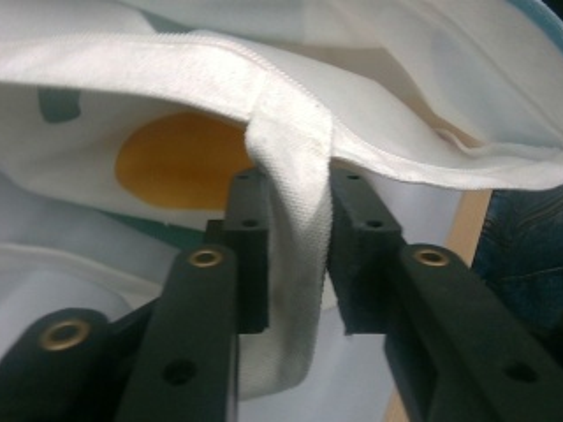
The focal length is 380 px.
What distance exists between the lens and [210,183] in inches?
6.53

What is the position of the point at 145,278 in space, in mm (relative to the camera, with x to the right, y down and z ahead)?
(-76, 38, 210)

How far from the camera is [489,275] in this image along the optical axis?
32.9 cm

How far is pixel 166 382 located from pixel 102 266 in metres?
0.179

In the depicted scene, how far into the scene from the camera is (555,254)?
29.6 centimetres

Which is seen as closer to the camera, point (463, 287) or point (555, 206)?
point (463, 287)

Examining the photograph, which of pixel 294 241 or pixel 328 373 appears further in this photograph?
pixel 328 373

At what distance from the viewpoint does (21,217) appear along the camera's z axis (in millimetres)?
216

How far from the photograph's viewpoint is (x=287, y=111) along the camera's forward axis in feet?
0.333

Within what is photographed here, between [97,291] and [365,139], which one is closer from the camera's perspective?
[365,139]

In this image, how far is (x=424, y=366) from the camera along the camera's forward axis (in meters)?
0.065

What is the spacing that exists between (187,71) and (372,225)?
0.195 ft

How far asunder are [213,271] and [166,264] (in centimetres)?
15.9

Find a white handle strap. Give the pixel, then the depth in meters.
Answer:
(292,291), 0.099 meters

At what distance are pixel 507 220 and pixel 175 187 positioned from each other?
31.1 cm

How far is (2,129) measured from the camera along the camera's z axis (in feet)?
0.543

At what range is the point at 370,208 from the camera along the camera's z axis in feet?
0.294

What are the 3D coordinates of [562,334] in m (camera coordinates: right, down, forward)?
(0.046, 0.020, 0.064)
